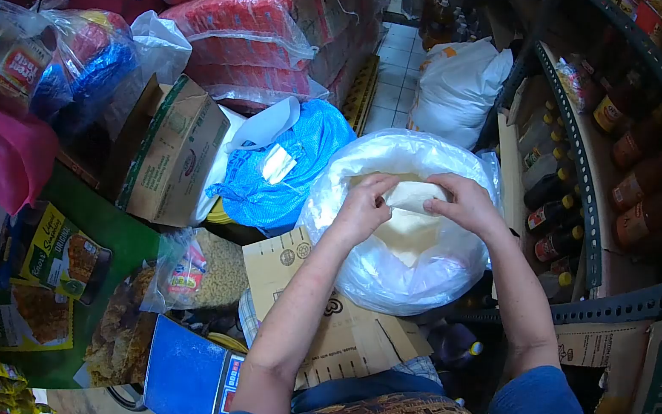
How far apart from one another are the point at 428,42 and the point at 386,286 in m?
1.54

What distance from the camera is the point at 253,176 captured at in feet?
1.95

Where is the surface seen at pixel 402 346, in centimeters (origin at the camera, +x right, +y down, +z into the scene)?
(12.2, 24.5, 39.8)

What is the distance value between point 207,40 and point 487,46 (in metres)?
0.90

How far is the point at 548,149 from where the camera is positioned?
532 millimetres

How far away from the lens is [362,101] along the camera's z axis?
100.5 centimetres

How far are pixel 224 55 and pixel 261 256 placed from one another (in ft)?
1.64

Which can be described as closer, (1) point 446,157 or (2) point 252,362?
(2) point 252,362

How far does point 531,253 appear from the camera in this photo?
0.56 m

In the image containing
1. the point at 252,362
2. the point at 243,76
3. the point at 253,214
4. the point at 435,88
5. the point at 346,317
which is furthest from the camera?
the point at 435,88

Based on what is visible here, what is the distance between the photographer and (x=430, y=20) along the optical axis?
4.105 feet

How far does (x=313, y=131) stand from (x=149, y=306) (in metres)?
0.61

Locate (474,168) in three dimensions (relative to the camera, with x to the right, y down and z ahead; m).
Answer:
(0.270, -0.073, 0.438)

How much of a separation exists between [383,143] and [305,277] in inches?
11.13

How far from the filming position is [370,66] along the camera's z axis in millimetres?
1093

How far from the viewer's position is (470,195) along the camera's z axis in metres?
0.33

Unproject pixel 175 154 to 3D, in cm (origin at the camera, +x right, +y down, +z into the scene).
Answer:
(-35.7, -11.8, 51.4)

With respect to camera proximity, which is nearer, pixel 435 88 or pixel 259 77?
pixel 259 77

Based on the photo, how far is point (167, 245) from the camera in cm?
55.4

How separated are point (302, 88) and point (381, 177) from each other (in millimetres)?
365

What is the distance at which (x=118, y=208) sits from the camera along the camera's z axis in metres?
0.41

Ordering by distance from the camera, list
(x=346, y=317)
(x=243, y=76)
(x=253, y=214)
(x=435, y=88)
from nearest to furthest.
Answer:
1. (x=346, y=317)
2. (x=253, y=214)
3. (x=243, y=76)
4. (x=435, y=88)
